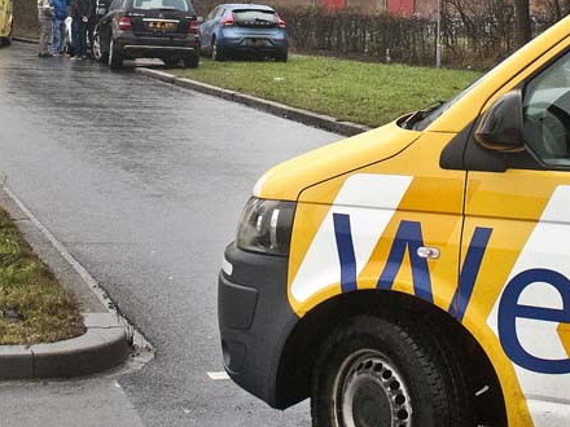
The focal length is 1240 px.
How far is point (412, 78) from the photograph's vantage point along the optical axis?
24268mm

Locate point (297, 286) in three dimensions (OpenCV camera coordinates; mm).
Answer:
(43, 255, 4339)

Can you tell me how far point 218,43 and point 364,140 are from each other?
2665 centimetres

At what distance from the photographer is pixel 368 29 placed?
3512 cm

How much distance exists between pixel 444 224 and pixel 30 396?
2.53 metres

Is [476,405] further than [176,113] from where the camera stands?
No

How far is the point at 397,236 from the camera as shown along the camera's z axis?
4.10m

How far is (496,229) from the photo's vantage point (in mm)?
3897

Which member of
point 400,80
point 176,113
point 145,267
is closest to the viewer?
point 145,267

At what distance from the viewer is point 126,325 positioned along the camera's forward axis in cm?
678

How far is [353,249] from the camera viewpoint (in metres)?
4.20

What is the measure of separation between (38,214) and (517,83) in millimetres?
6900

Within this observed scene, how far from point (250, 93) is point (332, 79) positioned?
3.19m

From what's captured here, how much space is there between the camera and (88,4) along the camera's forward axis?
31235 mm

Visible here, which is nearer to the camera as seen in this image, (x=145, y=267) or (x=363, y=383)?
(x=363, y=383)

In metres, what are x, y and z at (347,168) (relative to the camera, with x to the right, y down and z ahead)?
(0.21, -0.15, 4.24)

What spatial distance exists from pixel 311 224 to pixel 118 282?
3884 millimetres

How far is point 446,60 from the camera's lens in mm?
32053

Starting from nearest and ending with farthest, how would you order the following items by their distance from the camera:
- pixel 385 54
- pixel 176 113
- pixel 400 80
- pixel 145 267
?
pixel 145 267
pixel 176 113
pixel 400 80
pixel 385 54

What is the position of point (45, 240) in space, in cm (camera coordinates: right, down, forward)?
(-163, 18, 861)

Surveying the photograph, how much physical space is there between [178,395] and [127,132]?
10533 mm

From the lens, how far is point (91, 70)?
1078 inches

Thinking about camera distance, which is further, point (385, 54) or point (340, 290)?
point (385, 54)
